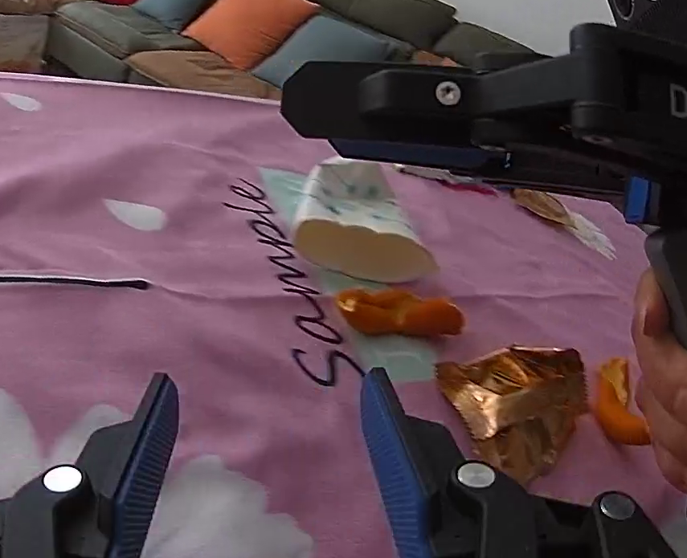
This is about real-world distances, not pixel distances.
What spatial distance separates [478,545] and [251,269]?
19.2 cm

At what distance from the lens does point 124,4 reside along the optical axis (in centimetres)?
186.9

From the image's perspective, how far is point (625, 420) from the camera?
25.4 centimetres

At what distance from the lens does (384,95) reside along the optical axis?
105 mm

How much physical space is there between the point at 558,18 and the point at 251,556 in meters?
1.824

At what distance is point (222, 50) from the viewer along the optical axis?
1.687 m

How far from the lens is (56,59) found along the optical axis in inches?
69.18

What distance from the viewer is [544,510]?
0.078 metres

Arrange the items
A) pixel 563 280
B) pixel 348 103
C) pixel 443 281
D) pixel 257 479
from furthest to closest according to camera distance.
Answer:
pixel 563 280, pixel 443 281, pixel 257 479, pixel 348 103

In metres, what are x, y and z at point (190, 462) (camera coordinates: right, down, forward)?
(-0.048, 0.061, 0.149)

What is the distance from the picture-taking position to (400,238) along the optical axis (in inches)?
10.76

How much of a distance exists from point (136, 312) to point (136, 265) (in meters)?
0.030

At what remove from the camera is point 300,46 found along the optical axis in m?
1.589

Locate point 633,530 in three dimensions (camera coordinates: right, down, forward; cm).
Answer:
(5.1, 4.2, 6.5)

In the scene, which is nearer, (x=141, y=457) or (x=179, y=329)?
(x=141, y=457)

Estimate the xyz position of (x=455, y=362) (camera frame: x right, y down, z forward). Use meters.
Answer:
(0.057, 0.042, 0.240)

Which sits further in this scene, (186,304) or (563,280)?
(563,280)

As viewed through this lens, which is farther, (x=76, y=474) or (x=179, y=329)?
(x=179, y=329)

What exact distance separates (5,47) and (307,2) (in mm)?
1178

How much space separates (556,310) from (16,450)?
0.366 m

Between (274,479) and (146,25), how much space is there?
2.029 metres

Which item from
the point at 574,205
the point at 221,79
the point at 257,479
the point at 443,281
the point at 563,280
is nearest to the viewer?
the point at 257,479

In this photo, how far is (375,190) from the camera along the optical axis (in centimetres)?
29.7
